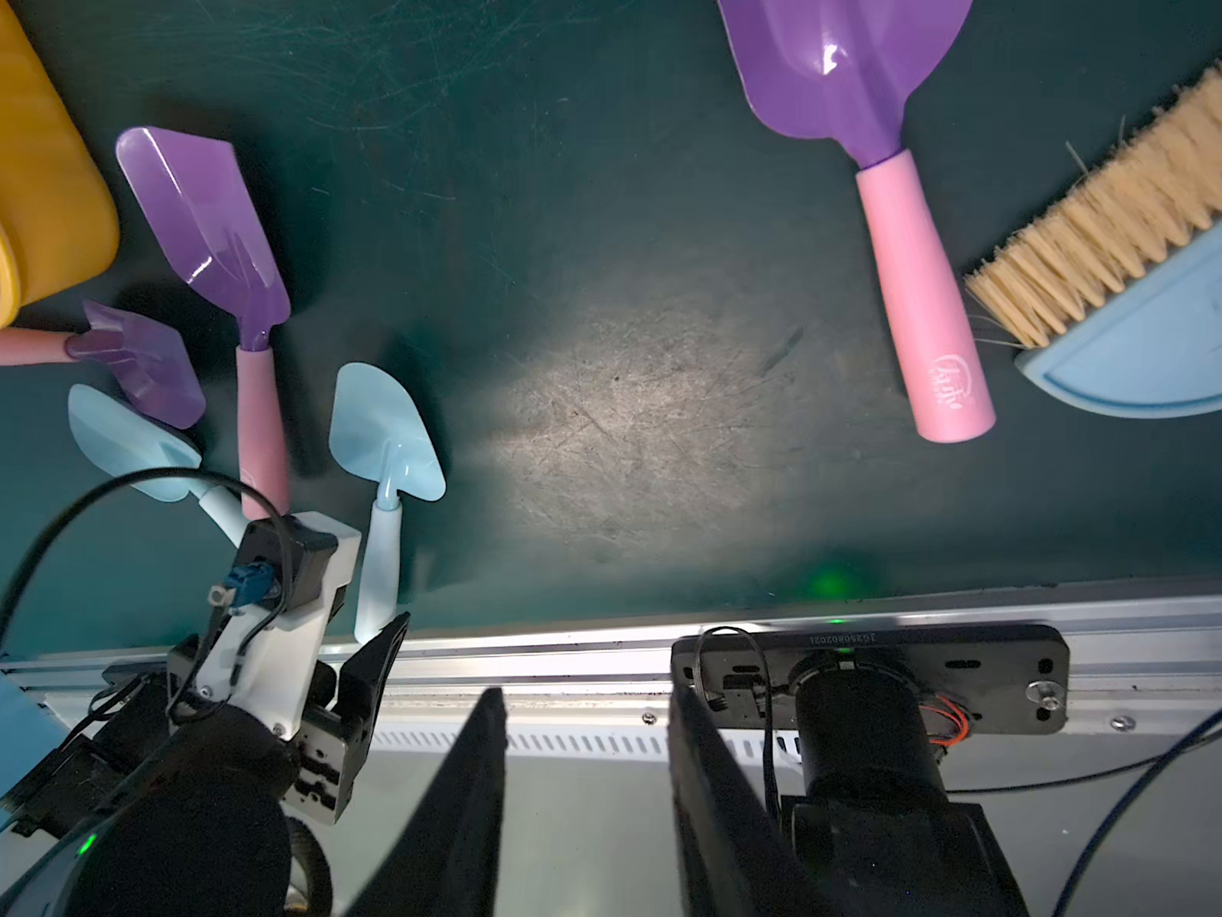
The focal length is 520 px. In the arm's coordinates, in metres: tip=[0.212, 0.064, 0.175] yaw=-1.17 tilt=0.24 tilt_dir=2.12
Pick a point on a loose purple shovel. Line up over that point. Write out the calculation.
Loose purple shovel: at (866, 102)
Going straight down, the gripper lands at: (666, 367)
Gap right in the picture ≈ 0.059 m
Gap up in the picture ≈ 0.099 m
Picture right, in the arm's axes = (cos(yaw), sin(yaw)) = (cos(-1.17), sin(-1.17)) = (0.390, -0.921)
Picture up, in the arm's axes = (-sin(yaw), cos(yaw)) = (0.921, 0.390)
Move = gap right · picture right + gap up · picture up = 0.059 · (0.390, -0.921) + 0.099 · (0.921, 0.390) = (0.114, -0.016) m
Goal = tip + move = (0.212, 0.064) + (0.114, -0.016) = (0.326, 0.048) m
Length of the move = √(0.114² + (-0.016)²) = 0.115 m
Lined up before moving (within 0.02 m)? 0.115 ≥ 0.02, so no
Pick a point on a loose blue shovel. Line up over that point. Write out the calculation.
Loose blue shovel: at (385, 447)
Going straight down, the gripper lands at: (666, 367)
Gap right in the picture ≈ -0.156 m
Gap up in the picture ≈ -0.058 m
Picture right, in the arm's axes = (cos(yaw), sin(yaw)) = (cos(-1.17), sin(-1.17)) = (0.390, -0.921)
Picture up, in the arm's axes = (-sin(yaw), cos(yaw)) = (0.921, 0.390)
Move = gap right · picture right + gap up · picture up = -0.156 · (0.390, -0.921) + (-0.058) · (0.921, 0.390) = (-0.114, 0.121) m
Goal = tip + move = (0.212, 0.064) + (-0.114, 0.121) = (0.098, 0.185) m
Length of the move = √((-0.114)² + 0.121²) = 0.166 m
Lined up before moving (within 0.02 m)? 0.166 ≥ 0.02, so no
